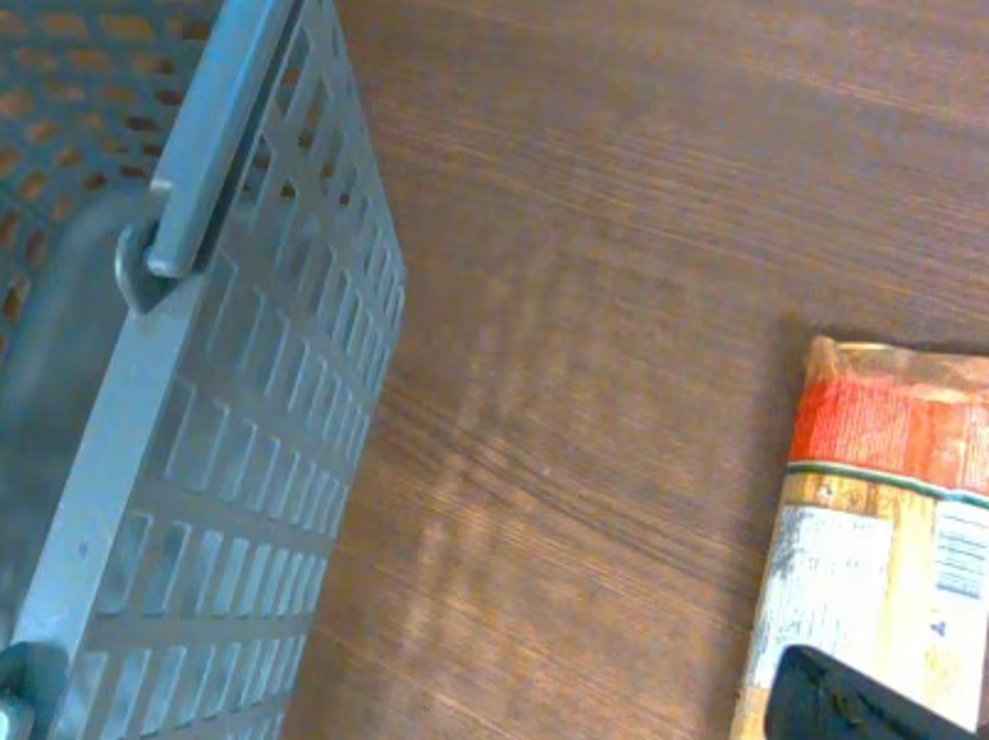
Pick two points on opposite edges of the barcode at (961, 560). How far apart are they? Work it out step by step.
Actual span ≈ 3.6 cm
Opposite edges: (956, 593), (970, 508)
Apparent span = sqrt((970 - 956)^2 + (593 - 508)^2) = 86 px
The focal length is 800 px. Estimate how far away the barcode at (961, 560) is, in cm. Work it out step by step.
Depth = focal length * actual span / apparent span = 800 * 3.6 / 86 = 33.5 cm
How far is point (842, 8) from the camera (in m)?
0.440
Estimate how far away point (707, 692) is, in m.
0.368
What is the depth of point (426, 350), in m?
0.452
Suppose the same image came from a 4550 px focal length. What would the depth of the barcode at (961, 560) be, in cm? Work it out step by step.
Depth = focal length * actual span / apparent span = 4550 * 3.6 / 86 = 190.5 cm
